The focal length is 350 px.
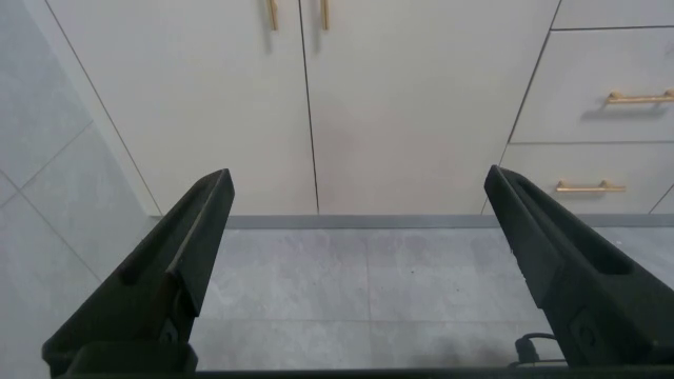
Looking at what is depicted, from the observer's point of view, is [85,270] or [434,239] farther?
[434,239]

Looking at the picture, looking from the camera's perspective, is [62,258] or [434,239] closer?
[62,258]

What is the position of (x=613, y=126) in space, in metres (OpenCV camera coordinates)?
(0.586, -0.145, 0.715)

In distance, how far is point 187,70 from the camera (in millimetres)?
620

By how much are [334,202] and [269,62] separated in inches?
14.98

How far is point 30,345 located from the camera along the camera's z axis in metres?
0.54

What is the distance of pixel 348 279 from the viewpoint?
883 mm

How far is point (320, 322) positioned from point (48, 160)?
2.029 ft

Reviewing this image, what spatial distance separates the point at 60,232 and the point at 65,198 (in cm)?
6.2

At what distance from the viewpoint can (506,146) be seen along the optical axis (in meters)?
0.75

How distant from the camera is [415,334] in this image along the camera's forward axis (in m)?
0.77

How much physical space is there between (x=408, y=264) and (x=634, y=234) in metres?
0.66

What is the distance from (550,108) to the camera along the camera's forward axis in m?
0.68

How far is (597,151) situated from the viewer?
2.500ft

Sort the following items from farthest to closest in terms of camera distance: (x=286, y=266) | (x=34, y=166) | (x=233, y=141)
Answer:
(x=286, y=266)
(x=233, y=141)
(x=34, y=166)

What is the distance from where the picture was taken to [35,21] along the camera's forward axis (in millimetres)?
555

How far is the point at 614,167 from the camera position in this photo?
78.5 cm

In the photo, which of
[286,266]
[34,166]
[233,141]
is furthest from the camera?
[286,266]

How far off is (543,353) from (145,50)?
1004mm

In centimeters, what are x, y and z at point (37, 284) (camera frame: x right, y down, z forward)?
(-48.8, 14.6, 55.6)

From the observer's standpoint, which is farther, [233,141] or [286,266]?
[286,266]

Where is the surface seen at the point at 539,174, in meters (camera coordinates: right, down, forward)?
(0.482, -0.050, 0.807)

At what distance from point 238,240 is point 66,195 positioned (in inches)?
17.13
